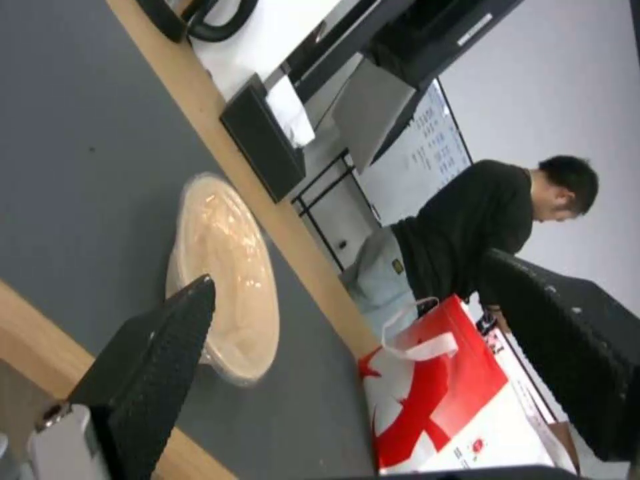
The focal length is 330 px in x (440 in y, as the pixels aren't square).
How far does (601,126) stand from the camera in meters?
2.834

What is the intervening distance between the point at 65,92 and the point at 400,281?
1228 mm

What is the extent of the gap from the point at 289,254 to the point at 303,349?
0.670ft

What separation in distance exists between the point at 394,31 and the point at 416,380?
0.700m

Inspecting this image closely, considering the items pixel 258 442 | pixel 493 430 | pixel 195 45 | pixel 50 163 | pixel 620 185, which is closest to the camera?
pixel 50 163

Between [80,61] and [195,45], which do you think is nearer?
[80,61]

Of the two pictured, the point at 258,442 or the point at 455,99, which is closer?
the point at 258,442

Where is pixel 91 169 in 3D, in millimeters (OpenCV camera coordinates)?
(-226, -58, 317)

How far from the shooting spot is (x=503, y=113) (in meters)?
2.912

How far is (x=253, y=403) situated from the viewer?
37.1 cm

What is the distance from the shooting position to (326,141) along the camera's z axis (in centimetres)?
295.8

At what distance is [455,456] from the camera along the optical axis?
55.3 cm

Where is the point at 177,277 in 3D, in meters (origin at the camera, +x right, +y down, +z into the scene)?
(-0.122, 0.019, 0.277)

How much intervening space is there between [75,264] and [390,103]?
1.615 metres

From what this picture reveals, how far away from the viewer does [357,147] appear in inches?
73.20

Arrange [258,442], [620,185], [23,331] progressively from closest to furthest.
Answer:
1. [23,331]
2. [258,442]
3. [620,185]

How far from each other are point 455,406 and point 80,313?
1.795 ft

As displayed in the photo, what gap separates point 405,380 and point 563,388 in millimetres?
585

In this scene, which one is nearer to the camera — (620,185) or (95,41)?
(95,41)

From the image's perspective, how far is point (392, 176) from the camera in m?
2.841

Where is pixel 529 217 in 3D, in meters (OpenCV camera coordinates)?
(0.818, -0.087, 1.260)

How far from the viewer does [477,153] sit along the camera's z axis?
3.000 m

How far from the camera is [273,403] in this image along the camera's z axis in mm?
403
